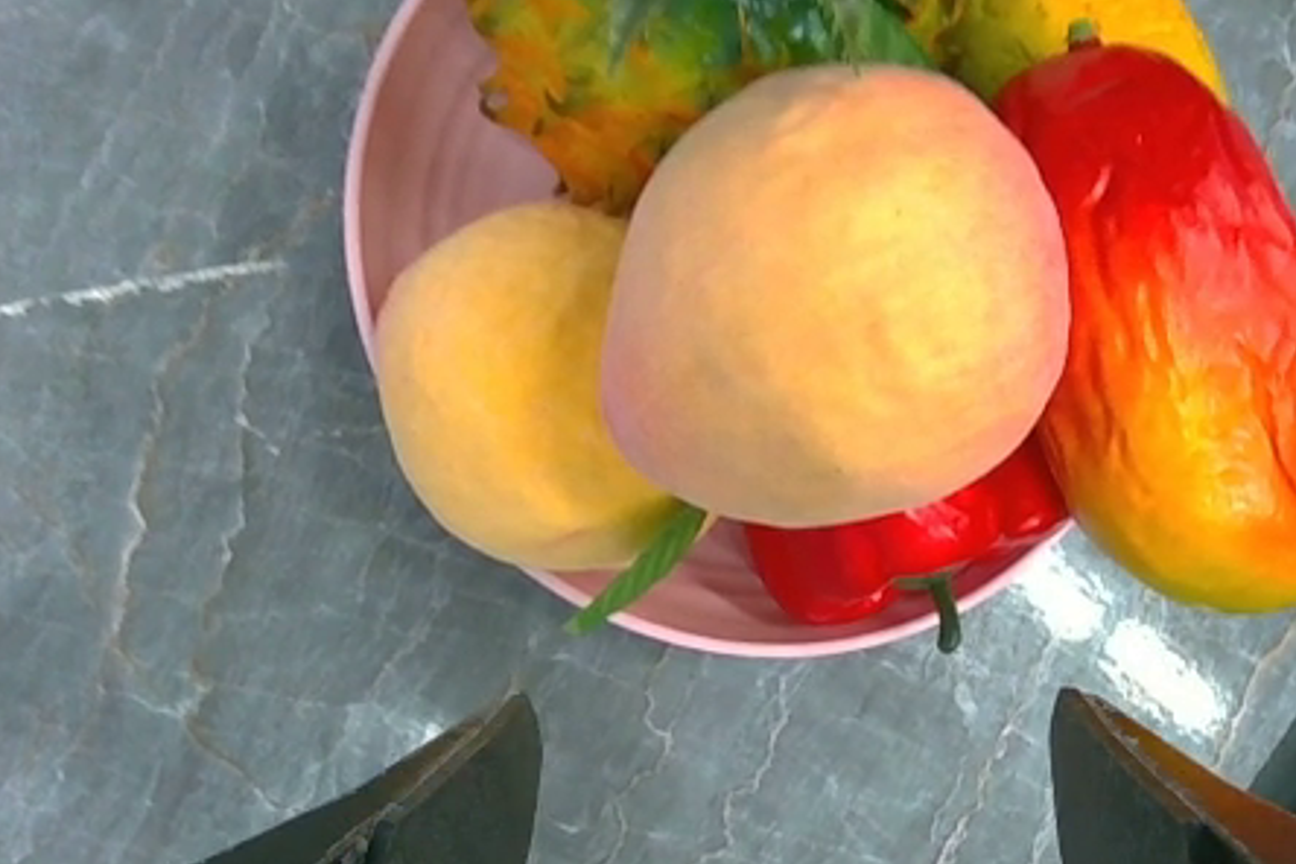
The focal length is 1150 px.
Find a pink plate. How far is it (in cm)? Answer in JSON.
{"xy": [410, 112], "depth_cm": 26.4}
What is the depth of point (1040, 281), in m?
0.169
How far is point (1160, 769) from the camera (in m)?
0.114
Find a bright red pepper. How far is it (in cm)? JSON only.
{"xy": [880, 556], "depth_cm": 23.3}
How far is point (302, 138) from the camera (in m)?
0.276
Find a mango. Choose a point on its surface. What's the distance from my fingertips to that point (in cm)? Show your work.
Where the fingertips would meet: pixel (792, 725), depth ≈ 14.9 cm
Mango: pixel (1186, 316), depth ≈ 19.5 cm
Forward = object depth - fingertip depth = 19.5 - 14.9 = 4.6 cm
Right of the fingertips ≈ 6.7 cm
Down from the fingertips ≈ -6.4 cm
Total distance = √(forward² + right² + down²) = √(4.6² + 6.7² + (-6.4)²) = 10.3 cm
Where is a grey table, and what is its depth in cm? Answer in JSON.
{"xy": [118, 547], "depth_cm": 26.9}
